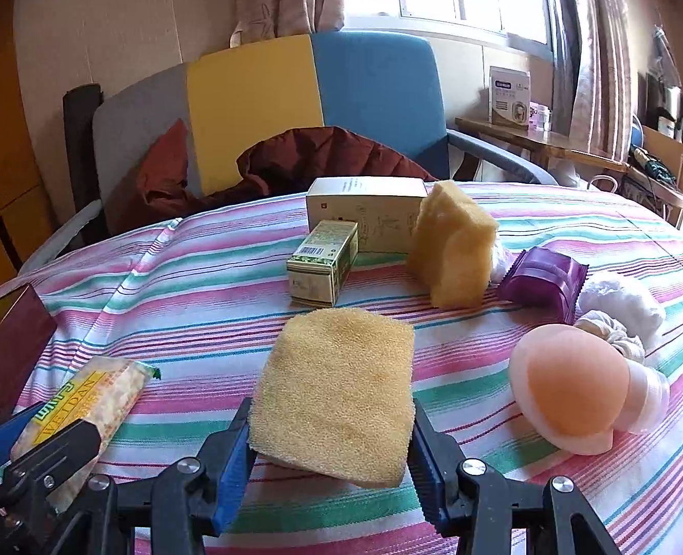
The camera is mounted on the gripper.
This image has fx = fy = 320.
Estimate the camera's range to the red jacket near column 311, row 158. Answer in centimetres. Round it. approximately 53 cm
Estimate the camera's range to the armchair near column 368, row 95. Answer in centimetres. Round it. approximately 81 cm
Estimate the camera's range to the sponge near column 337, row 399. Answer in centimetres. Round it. approximately 10 cm
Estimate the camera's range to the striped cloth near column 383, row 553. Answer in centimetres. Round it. approximately 8 cm
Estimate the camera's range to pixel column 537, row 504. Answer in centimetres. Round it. approximately 6 cm
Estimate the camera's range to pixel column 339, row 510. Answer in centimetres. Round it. approximately 10 cm
